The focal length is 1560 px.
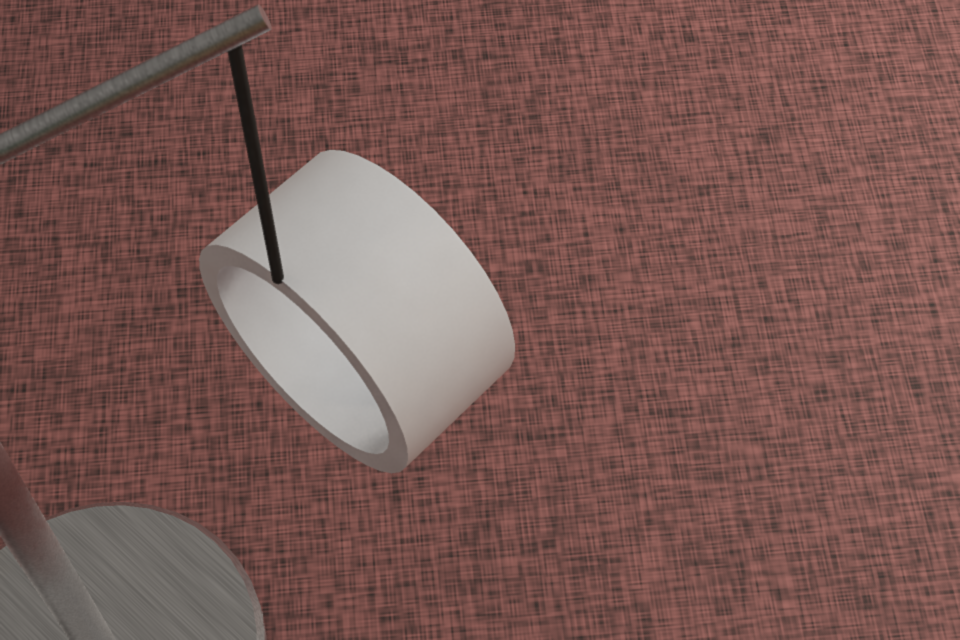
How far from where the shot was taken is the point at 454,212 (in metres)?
0.769

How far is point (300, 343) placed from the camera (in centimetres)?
52.6

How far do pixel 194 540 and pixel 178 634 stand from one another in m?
0.042

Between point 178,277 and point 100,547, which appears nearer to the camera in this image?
point 100,547

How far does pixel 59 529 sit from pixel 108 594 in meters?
0.038

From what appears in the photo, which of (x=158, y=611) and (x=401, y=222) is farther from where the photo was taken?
(x=158, y=611)

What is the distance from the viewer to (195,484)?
2.279 ft

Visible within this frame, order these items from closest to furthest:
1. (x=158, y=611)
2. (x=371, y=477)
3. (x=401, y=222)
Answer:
(x=401, y=222)
(x=158, y=611)
(x=371, y=477)

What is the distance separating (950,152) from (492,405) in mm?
274

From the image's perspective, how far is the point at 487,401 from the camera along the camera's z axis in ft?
2.353

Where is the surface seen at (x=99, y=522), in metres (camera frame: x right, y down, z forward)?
(-0.163, 0.087, 0.670)

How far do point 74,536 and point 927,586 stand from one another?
367mm

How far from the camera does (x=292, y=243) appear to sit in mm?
454

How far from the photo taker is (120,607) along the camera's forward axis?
65.1cm

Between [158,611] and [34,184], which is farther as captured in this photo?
[34,184]

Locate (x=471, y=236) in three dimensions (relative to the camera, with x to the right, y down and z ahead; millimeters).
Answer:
(-4, -41, 762)

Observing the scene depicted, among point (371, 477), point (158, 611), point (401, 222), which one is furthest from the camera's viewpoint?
point (371, 477)

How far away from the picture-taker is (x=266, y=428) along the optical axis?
0.709 metres

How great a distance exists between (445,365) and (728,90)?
396mm

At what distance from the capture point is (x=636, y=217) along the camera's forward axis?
0.769m

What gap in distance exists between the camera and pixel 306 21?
828mm

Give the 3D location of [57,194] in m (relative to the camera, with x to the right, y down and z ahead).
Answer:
(-0.208, -0.062, 0.771)

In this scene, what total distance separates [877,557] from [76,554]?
13.57 inches
